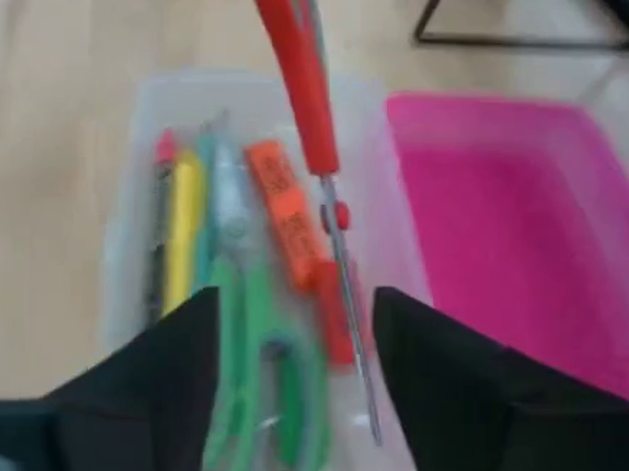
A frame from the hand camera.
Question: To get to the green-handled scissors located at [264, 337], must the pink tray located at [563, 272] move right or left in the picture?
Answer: Left

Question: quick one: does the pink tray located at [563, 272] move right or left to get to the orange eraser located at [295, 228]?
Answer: Left

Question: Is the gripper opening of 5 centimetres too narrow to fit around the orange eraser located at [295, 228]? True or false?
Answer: False

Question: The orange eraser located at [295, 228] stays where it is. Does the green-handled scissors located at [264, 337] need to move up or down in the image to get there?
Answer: Up

